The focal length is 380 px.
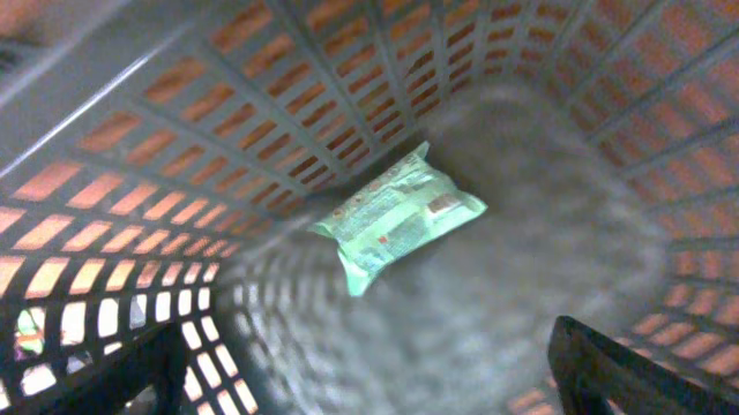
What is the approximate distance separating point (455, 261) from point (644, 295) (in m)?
0.143

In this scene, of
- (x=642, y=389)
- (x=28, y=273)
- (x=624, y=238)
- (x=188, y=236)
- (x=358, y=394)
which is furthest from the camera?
(x=358, y=394)

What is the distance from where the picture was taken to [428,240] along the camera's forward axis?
30.1 centimetres

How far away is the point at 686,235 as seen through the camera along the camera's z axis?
26.4 cm

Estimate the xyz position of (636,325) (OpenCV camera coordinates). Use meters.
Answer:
(0.192, 0.085, 0.268)

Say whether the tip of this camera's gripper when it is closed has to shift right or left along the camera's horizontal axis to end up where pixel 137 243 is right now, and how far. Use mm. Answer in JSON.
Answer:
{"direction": "left", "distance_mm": 148}

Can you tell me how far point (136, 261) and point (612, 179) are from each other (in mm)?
363

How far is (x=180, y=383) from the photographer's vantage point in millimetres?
91

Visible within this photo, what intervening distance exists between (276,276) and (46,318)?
173mm

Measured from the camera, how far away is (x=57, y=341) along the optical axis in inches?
8.33

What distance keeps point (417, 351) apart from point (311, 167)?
179 millimetres

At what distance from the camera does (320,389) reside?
13.05 inches

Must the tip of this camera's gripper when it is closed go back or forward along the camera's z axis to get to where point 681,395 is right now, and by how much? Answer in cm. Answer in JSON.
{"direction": "back", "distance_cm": 3.3}

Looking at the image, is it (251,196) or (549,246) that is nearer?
(251,196)

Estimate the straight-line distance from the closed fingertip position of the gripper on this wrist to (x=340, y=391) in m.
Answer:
0.267

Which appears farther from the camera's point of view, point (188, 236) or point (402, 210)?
point (402, 210)

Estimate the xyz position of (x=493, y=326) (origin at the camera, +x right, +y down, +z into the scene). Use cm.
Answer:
(10.2, 9.9, 31.2)

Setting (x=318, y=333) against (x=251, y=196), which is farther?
(x=318, y=333)

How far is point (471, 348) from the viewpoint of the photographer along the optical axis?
31.3cm

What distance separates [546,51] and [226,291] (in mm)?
340

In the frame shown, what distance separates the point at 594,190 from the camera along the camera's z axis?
1.001ft

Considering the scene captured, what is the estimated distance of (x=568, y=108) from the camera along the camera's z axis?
30.4 cm

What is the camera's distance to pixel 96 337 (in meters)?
0.234

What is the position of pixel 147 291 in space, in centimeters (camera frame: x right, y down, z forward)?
(-17.0, 6.3, 28.1)

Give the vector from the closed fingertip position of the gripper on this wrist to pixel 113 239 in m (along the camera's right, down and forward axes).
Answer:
(-0.152, -0.015, 0.125)

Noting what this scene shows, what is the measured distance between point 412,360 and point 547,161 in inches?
8.07

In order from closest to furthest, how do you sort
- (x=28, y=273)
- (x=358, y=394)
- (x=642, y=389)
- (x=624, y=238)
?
(x=642, y=389) < (x=28, y=273) < (x=624, y=238) < (x=358, y=394)
